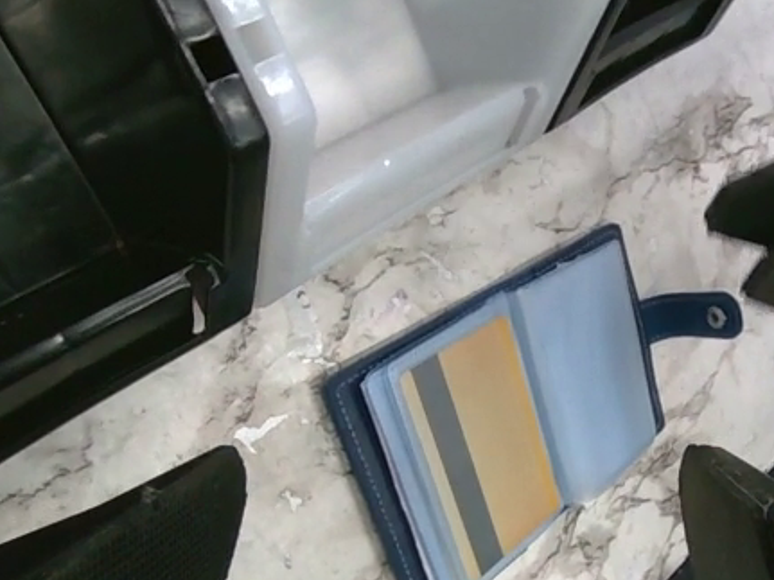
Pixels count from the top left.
<question>Give me the depth of the thin credit card seen at x=467, y=401.
A. 13.9 cm
B. 112.0 cm
C. 27.9 cm
D. 55.9 cm</question>
<answer>C.</answer>
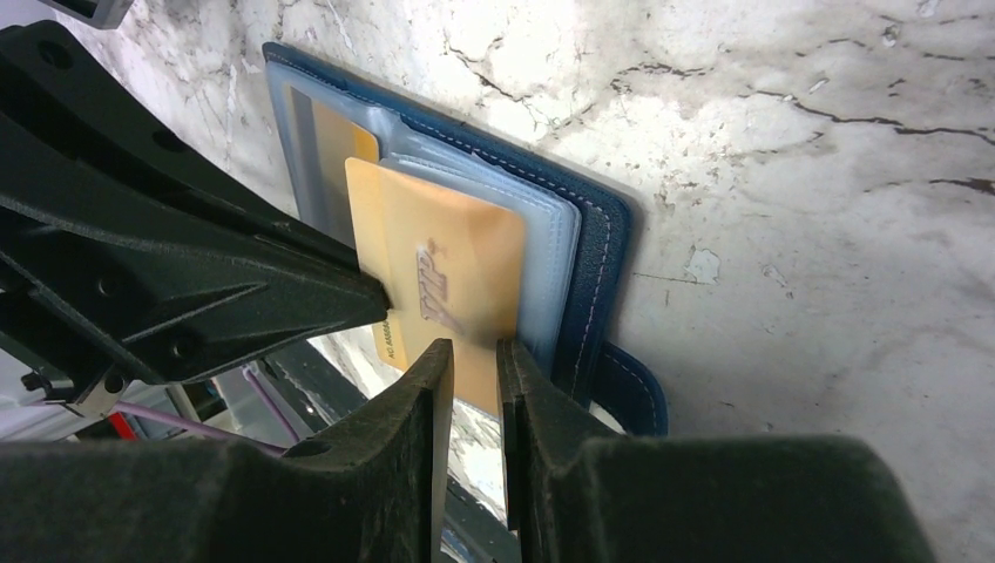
<question>Give me the depth of the card holder seen at x=637, y=405.
A. 12.7 cm
B. 29.8 cm
C. 19.4 cm
D. 8.3 cm</question>
<answer>A.</answer>
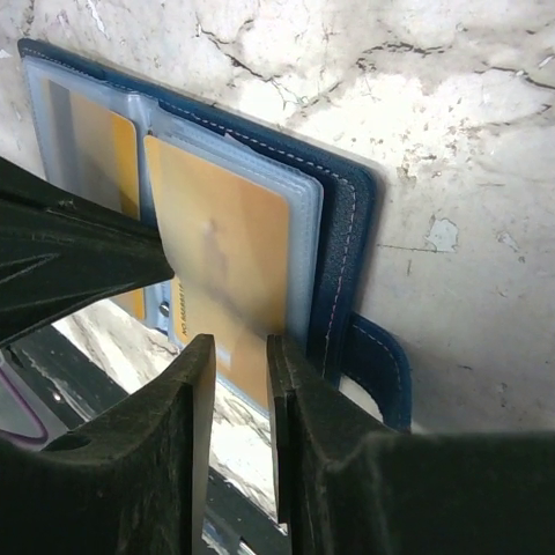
<question>Give me the depth of the gold credit card seen at x=223, y=216.
A. 7.2 cm
B. 27.0 cm
C. 13.9 cm</question>
<answer>C.</answer>
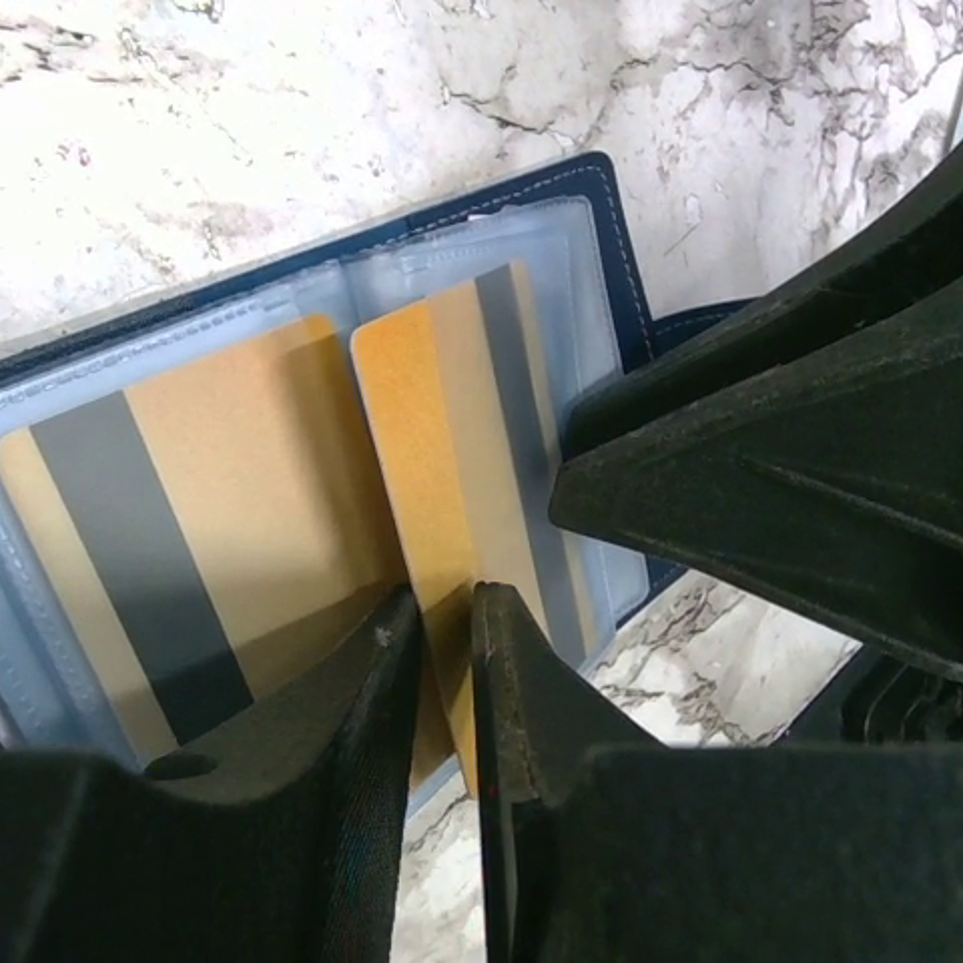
<question>Give me the depth of the thin credit card seen at x=448, y=356.
A. 21.7 cm
B. 14.7 cm</question>
<answer>B.</answer>
